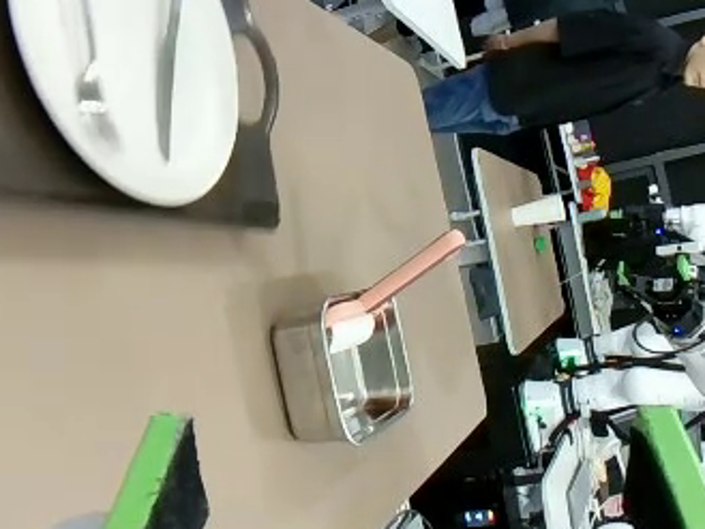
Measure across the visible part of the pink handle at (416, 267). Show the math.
True span ≈ 10.7 cm
Edges: (362, 306), (462, 235)
Span in the image = sqrt((462 - 362)^2 + (306 - 235)^2) = 123 px
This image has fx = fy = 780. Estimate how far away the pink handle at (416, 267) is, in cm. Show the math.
Distance from the camera = focal length * true span / span in the image = 780 * 10.7 / 123 = 67.9 cm
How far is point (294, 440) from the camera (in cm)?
63.4
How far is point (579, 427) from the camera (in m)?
2.310
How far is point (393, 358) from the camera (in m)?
0.772
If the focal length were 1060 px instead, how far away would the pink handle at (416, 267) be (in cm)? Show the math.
Distance from the camera = focal length * true span / span in the image = 1060 * 10.7 / 123 = 92.2 cm
